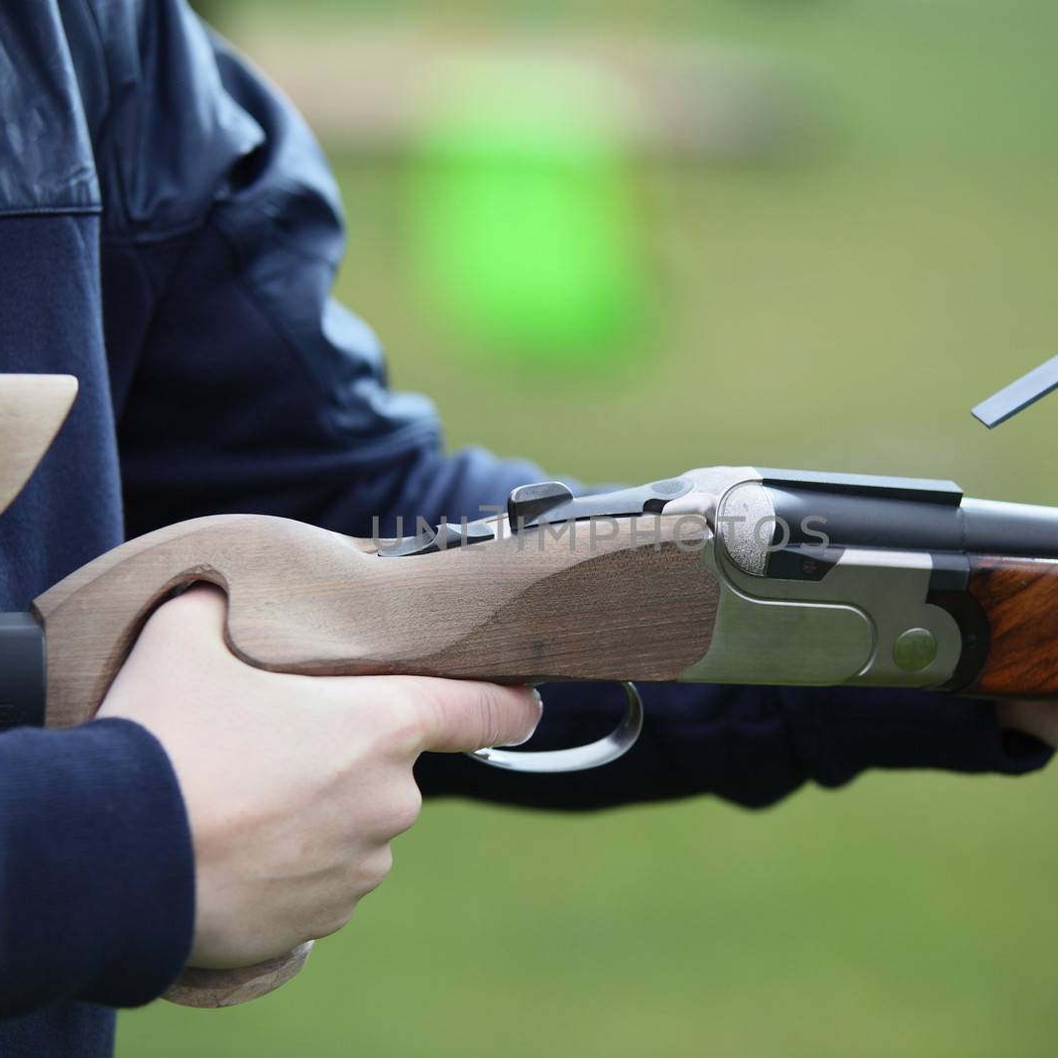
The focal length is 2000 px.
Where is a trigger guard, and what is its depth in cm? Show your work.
Location: (577, 753)
Opposite edges: (483, 764), (641, 725)
Size in pixels = √((641 - 483)² + (764 - 725)²) = 163 px
Physical size ≈ 4.9 cm
Distance from the camera = focal length · physical size / size in pixels = 2000 · 4.9 / 163 = 60.1 cm
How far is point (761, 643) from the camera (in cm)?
55.7
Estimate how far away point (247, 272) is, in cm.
65.3
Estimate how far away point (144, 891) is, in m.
0.453
